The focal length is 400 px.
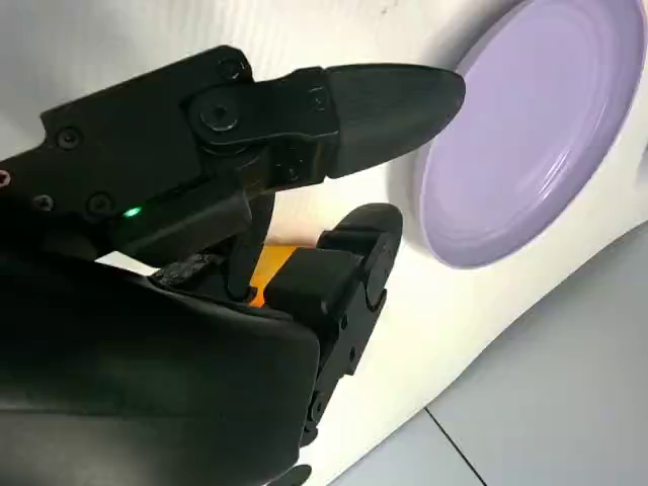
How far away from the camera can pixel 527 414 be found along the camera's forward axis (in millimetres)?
481

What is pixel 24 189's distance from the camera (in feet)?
0.211

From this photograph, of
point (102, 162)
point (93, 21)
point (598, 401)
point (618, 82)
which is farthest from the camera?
point (598, 401)

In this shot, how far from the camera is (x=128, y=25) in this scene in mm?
152

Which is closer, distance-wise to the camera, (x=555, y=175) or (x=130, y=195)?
(x=130, y=195)

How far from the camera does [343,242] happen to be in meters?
0.127

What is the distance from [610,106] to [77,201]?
41.4 centimetres

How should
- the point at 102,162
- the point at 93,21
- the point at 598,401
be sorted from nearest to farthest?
the point at 102,162, the point at 93,21, the point at 598,401

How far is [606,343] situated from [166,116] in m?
0.600

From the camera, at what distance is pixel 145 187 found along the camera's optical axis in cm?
6.8

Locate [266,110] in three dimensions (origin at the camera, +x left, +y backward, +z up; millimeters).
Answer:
(11, -75, 25)

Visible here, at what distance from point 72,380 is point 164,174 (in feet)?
0.116

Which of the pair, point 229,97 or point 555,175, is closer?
point 229,97

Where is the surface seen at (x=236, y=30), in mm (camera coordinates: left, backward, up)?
(38, -168, 90)

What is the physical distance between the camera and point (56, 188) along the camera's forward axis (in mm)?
65

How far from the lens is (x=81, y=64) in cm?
15.3

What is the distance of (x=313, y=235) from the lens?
0.841ft

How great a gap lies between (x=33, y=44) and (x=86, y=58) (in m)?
0.016

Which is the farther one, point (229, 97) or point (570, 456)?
point (570, 456)

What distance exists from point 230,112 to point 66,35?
0.121 metres

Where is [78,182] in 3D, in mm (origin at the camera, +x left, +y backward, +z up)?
(41, -66, 10)

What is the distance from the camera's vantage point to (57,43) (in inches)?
5.77
